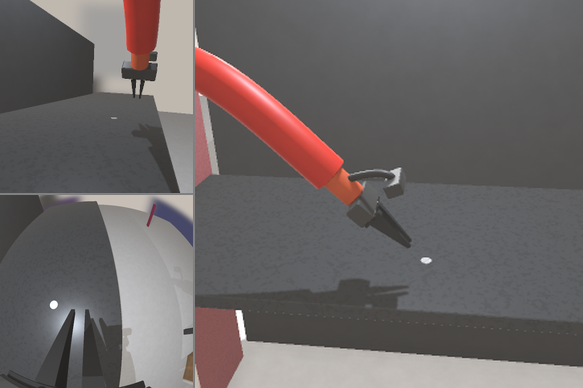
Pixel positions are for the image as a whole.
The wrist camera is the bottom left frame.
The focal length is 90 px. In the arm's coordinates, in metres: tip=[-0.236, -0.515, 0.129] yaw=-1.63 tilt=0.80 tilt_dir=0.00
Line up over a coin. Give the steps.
Coin: at (54, 304)
Going straight down, the gripper lands at: (85, 318)
Gap right in the picture ≈ -0.080 m
Gap up in the picture ≈ 0.031 m
Picture right, in the arm's axes = (cos(yaw), sin(yaw)) = (cos(-1.63), sin(-1.63)) = (-0.059, -0.998)
Picture up, in the arm's axes = (-sin(yaw), cos(yaw)) = (0.998, -0.059)
Move = gap right × picture right + gap up × picture up = -0.080 × (-0.059, -0.998) + 0.031 × (0.998, -0.059) = (0.036, 0.078) m
Goal = tip + move = (-0.236, -0.515) + (0.036, 0.078) = (-0.200, -0.437) m
Length of the move = √(0.036² + 0.078²) = 0.086 m
Lined up to begin with (within 0.02 m)? 0.086 ≥ 0.02, so no
